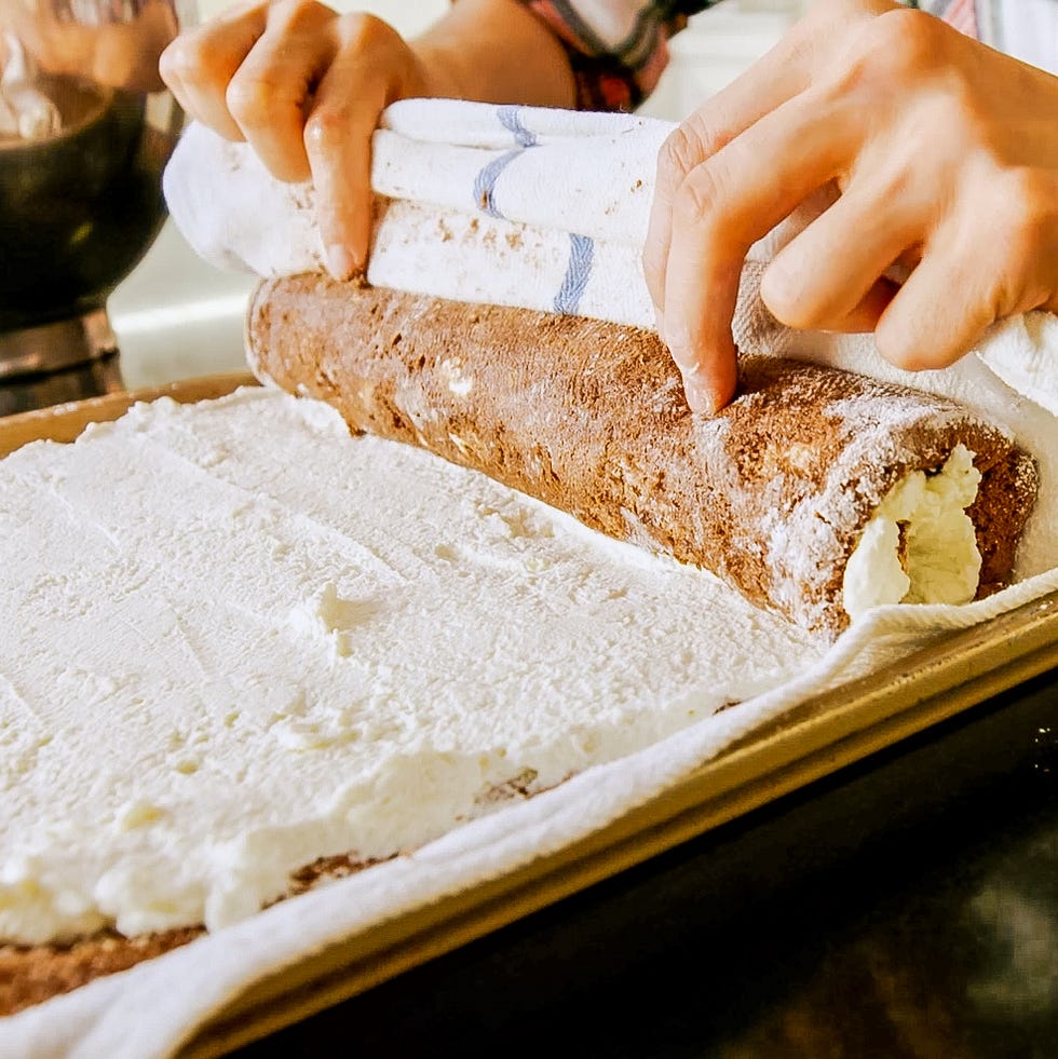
How far does the chocolate cake roll lie from the point of view of this shot, in millimetres?
=> Approximately 529 millimetres.
Judge whether the point at x=563, y=677 lies more than 900 millimetres away from the camera.
=> no
Which is farther out, the point at x=528, y=266 or the point at x=661, y=772?
=> The point at x=528, y=266 is more distant.
Need depth of the point at x=315, y=303 from the camera. I need it in millimetres.
=> Depth: 722 millimetres.
Taking depth into account, what's the distance between the chocolate cake roll located at x=658, y=464 and the point at x=563, y=677, in millimetres?
=> Best guess: 91 millimetres.
